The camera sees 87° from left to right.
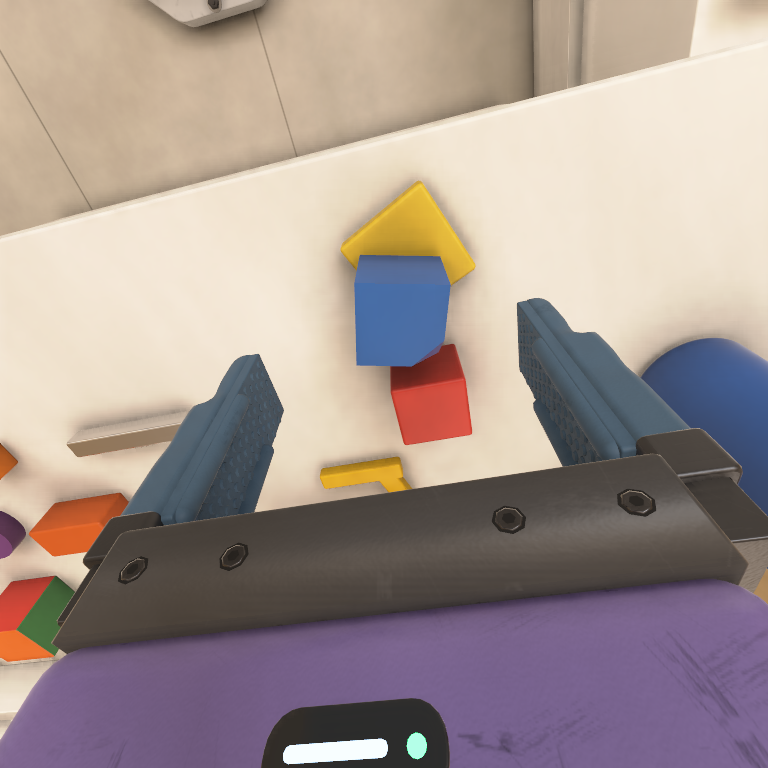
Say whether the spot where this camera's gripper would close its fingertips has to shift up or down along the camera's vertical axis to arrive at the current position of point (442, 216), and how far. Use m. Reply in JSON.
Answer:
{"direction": "up", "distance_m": 0.070}

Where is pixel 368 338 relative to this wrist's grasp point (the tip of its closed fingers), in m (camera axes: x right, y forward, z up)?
(-0.009, 0.028, 0.012)

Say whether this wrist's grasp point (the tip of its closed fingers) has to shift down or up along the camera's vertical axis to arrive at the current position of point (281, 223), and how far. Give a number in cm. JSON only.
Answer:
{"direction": "up", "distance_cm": 7.2}

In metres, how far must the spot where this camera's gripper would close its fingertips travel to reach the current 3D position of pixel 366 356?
0.035

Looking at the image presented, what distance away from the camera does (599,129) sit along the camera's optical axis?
18.0 centimetres

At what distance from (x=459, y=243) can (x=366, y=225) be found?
0.046 m

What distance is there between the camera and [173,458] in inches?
4.16

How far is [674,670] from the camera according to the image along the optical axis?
1.58 inches

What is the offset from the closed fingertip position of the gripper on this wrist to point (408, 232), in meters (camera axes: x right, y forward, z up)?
(0.009, 0.041, 0.064)

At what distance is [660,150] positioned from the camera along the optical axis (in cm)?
18.5

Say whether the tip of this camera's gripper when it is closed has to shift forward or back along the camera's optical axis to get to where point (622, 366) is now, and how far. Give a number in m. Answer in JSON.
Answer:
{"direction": "back", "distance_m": 0.055}

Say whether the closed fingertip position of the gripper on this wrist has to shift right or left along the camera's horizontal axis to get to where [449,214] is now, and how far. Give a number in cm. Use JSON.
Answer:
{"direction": "right", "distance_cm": 3.0}

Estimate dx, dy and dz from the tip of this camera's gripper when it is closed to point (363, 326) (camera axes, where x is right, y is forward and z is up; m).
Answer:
(-0.012, 0.025, 0.016)

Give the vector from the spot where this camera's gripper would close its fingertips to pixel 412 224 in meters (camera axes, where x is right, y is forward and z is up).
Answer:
(0.011, 0.039, 0.067)

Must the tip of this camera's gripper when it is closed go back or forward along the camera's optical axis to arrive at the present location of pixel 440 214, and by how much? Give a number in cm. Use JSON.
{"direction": "forward", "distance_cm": 3.6}

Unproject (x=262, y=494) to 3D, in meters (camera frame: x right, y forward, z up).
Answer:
(-0.095, 0.315, -0.087)

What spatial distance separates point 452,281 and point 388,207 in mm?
48

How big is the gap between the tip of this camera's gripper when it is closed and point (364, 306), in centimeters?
3.3

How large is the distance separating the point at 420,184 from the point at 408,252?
31 millimetres

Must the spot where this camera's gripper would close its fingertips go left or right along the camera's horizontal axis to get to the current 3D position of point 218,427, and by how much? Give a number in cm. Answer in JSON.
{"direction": "left", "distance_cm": 5.0}
